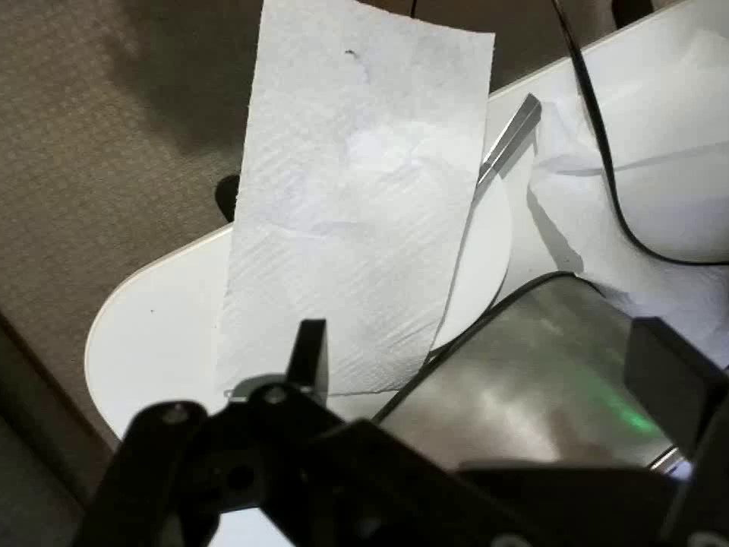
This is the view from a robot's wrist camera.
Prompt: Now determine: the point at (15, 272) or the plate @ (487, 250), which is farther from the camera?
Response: point at (15, 272)

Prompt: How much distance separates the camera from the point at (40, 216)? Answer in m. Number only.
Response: 1.014

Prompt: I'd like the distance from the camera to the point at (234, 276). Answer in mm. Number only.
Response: 377

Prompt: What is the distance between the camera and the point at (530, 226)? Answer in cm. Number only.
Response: 42.3

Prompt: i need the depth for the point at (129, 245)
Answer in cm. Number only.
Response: 106.4

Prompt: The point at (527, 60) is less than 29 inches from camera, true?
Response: No.

